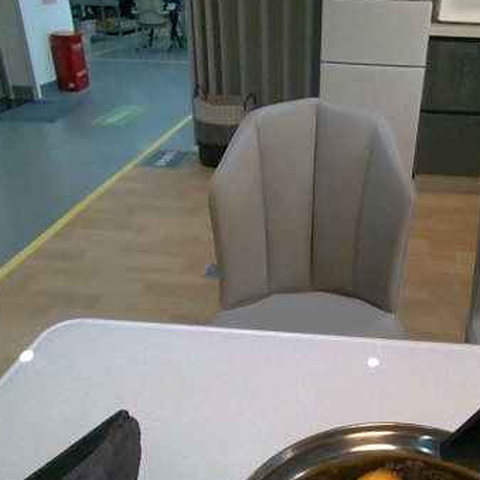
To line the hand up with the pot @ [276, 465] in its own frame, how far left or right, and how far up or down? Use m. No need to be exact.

0.04 to the left and 0.21 down

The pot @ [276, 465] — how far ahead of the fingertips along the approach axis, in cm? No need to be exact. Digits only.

21

